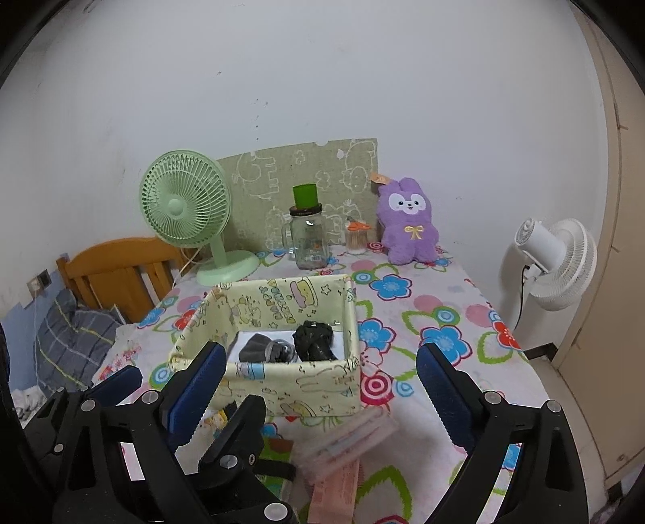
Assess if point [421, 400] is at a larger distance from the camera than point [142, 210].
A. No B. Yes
A.
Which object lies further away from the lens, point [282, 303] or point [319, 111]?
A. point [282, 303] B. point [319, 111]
B.
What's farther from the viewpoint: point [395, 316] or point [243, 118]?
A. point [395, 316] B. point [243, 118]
B.
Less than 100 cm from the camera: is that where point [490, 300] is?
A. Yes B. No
A.
